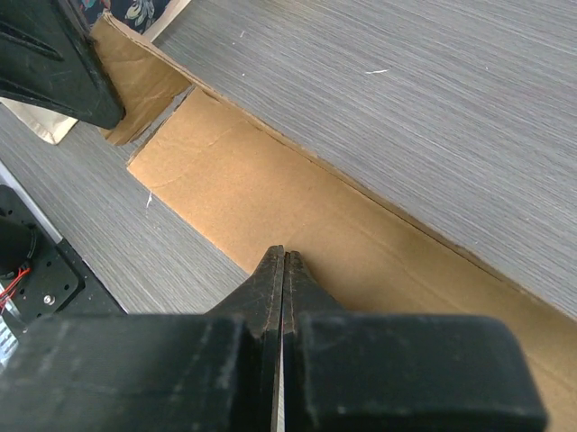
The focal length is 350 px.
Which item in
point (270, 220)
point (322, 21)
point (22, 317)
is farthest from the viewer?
point (322, 21)

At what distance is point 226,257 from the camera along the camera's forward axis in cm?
35.5

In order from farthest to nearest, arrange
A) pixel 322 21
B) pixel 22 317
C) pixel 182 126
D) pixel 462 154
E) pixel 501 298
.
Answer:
pixel 322 21
pixel 22 317
pixel 462 154
pixel 182 126
pixel 501 298

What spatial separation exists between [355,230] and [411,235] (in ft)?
0.073

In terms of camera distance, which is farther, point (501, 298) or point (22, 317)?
point (22, 317)

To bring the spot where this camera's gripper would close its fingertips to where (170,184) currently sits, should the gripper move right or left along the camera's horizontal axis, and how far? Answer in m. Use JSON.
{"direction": "left", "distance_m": 0.056}

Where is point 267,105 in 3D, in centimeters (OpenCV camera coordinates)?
(-2.6, -12.7, 40.7)

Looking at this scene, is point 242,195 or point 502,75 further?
point 502,75

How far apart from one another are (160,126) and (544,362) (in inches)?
7.59

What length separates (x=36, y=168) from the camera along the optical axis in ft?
1.482

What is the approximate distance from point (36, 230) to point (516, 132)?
528 millimetres

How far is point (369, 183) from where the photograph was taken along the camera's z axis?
34.9 centimetres

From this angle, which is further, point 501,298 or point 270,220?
point 270,220

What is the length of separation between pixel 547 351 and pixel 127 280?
0.362 m

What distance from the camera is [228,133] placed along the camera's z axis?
0.176 metres

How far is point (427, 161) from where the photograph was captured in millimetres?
344

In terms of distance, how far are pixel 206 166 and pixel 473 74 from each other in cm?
32.5

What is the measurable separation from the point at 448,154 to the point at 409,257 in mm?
243

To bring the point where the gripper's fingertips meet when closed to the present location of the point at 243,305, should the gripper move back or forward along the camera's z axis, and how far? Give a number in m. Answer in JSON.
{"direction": "back", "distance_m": 0.063}

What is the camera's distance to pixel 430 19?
399mm

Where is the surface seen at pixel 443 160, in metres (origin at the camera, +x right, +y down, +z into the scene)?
(0.148, -0.053, 0.341)

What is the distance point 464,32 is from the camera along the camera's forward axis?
0.384 meters

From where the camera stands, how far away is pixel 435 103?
0.363 m

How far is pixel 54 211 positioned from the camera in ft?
1.384

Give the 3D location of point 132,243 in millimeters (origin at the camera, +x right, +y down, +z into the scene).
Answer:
(-171, 30, 384)

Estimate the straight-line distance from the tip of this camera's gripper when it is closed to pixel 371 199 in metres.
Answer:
0.045

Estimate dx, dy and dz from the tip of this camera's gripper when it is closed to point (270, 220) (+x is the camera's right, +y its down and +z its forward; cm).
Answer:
(-0.6, -1.6, 0.8)
